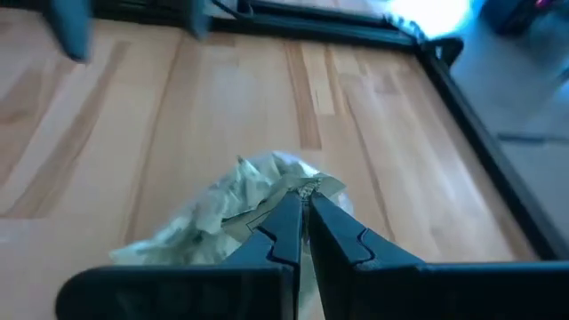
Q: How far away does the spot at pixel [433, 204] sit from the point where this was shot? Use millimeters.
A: 277
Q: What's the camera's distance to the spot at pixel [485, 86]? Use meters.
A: 2.001
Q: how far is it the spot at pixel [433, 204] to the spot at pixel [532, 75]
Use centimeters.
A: 271.8
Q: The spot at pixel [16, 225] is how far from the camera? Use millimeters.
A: 204
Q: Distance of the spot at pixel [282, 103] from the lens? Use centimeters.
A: 33.1
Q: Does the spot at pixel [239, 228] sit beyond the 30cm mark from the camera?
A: no
